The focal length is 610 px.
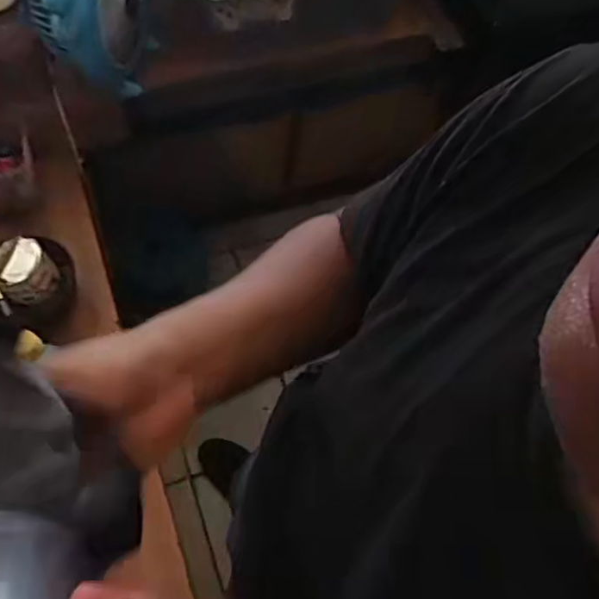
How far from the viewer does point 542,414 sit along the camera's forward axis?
0.231m

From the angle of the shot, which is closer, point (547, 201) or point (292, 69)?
point (547, 201)

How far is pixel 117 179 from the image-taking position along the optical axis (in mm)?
1538

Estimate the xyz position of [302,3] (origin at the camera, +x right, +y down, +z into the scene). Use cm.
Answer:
(0.4, -45.9, 96.0)

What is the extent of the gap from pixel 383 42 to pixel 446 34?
0.119 metres

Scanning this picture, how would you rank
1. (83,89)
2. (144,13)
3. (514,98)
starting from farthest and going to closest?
1. (83,89)
2. (144,13)
3. (514,98)

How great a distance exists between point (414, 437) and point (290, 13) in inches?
34.32

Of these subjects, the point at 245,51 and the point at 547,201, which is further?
the point at 245,51

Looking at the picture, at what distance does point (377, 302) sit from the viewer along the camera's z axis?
1.131 feet

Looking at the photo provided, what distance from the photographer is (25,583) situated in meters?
0.217

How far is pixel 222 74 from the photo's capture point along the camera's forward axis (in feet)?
3.373

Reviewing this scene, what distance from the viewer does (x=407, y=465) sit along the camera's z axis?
0.881ft

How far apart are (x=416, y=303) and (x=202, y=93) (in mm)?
883

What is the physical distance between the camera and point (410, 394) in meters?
0.278

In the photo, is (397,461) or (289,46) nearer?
(397,461)

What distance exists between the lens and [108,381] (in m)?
0.296

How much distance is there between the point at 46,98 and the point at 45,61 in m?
0.055

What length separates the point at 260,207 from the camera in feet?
5.848

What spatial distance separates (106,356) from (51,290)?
1.938 feet

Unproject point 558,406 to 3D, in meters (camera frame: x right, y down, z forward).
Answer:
(0.096, 0.040, 0.229)

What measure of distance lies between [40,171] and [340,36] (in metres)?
0.534

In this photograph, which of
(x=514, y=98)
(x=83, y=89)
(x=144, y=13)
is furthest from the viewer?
(x=83, y=89)

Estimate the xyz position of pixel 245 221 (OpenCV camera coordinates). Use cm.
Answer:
(-15.4, -21.9, 173.3)
